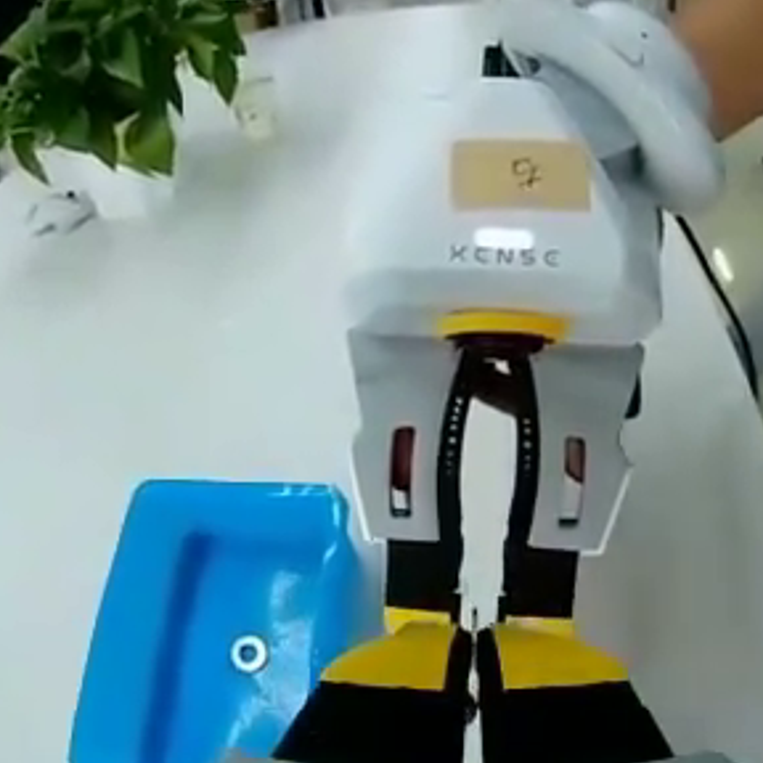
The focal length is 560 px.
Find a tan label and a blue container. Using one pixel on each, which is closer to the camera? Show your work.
Tan label: pixel (496, 173), depth: about 9.7 cm
Blue container: pixel (231, 602), depth: about 26.3 cm
Compare the depths: 9.7 < 26.3
Closer: tan label
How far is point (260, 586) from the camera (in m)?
0.271
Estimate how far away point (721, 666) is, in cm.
22.9
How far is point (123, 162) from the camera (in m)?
0.481
